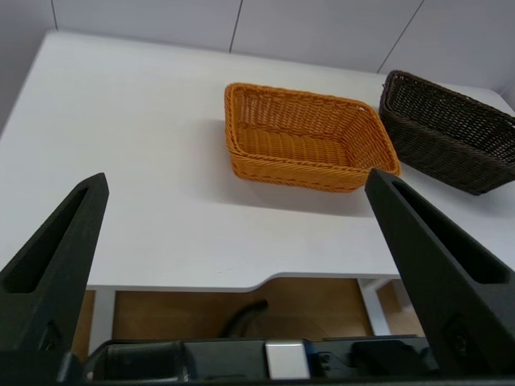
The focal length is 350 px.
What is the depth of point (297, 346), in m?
0.462
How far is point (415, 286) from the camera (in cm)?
9.4
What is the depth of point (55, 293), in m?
0.078
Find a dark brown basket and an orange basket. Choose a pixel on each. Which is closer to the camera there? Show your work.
Dark brown basket: pixel (460, 129), depth ~ 76.5 cm
Orange basket: pixel (308, 141), depth ~ 68.6 cm
Comparison: 68.6 < 76.5
Closer: orange basket
